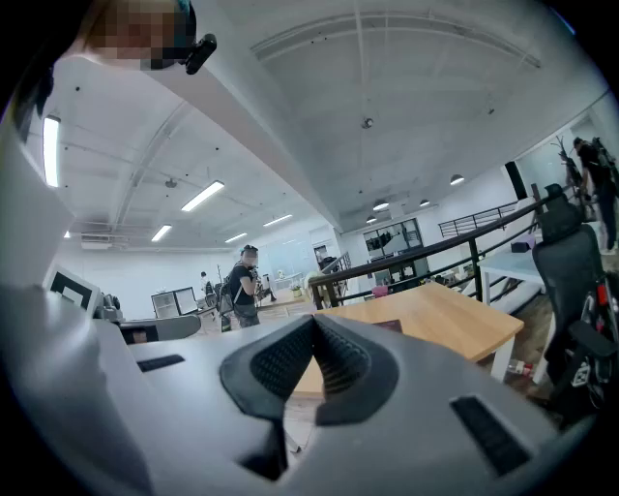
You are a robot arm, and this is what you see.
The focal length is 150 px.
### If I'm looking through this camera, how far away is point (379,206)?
447.9 cm

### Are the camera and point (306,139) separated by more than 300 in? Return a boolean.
false

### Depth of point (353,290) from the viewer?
358.7 cm

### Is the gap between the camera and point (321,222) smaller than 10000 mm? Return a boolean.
true

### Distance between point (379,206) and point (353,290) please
281.8 cm

